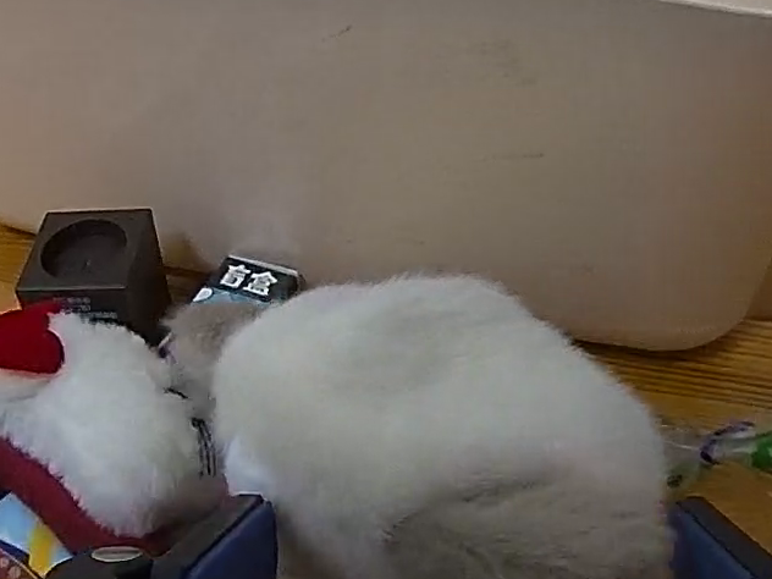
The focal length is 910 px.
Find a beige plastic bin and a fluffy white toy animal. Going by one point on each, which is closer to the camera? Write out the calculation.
Beige plastic bin: pixel (352, 26), depth ≈ 18.8 cm
Fluffy white toy animal: pixel (461, 478), depth ≈ 13.3 cm
Depths: 13.3 < 18.8
Closer to the camera: fluffy white toy animal
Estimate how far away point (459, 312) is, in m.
0.159
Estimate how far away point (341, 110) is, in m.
0.207
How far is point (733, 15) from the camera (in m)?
0.172
